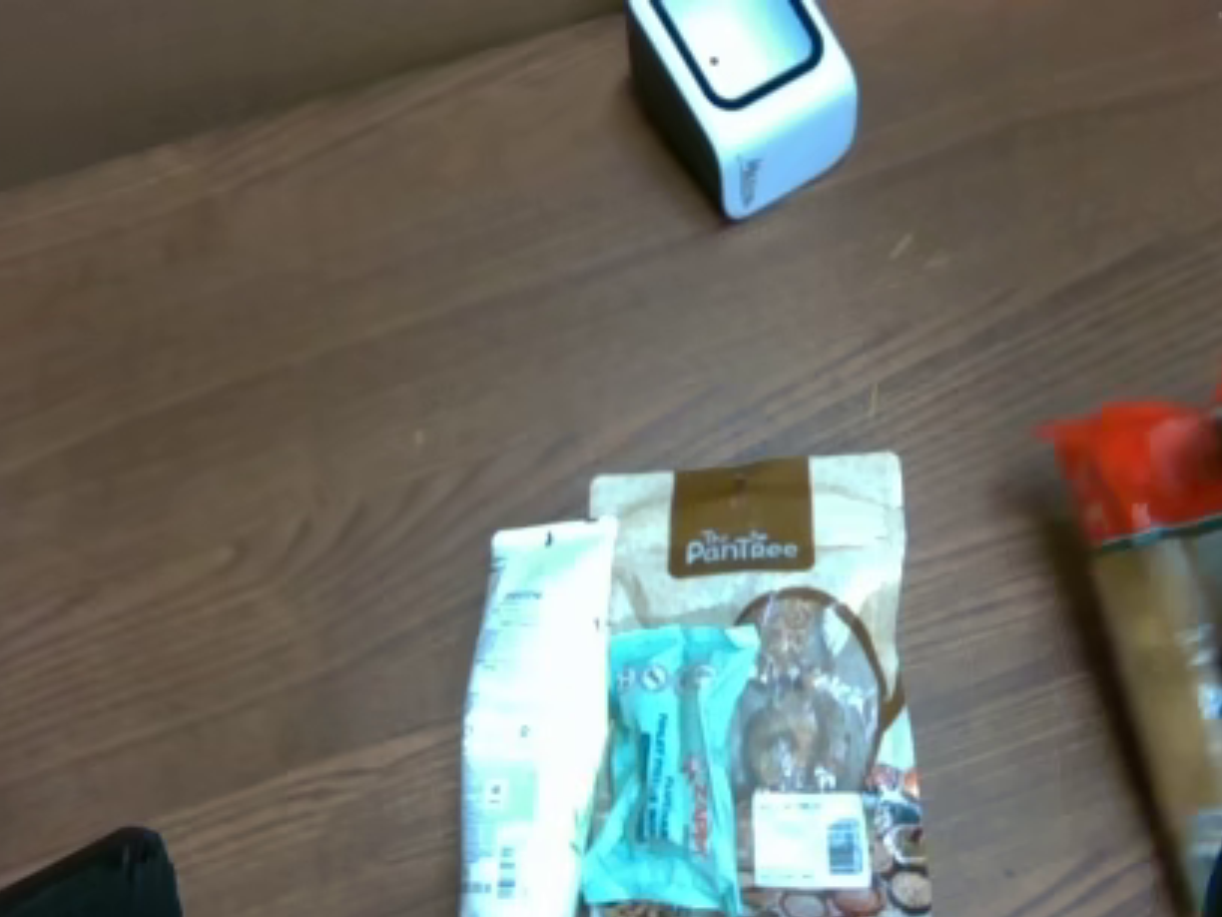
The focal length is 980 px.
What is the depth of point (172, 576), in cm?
50.0
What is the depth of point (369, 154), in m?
0.571
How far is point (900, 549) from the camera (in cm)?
46.0
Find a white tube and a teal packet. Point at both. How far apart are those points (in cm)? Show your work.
White tube: at (534, 702), depth: about 44.6 cm
Teal packet: at (660, 858), depth: about 42.1 cm
Difference in the image plane: about 8.6 cm
Depth difference = 44.6 - 42.1 = 2.5 cm
Straight-line distance = sqrt(difference in the image plane^2 + depth difference^2) = sqrt(8.6^2 + 2.5^2) = 9.0 cm
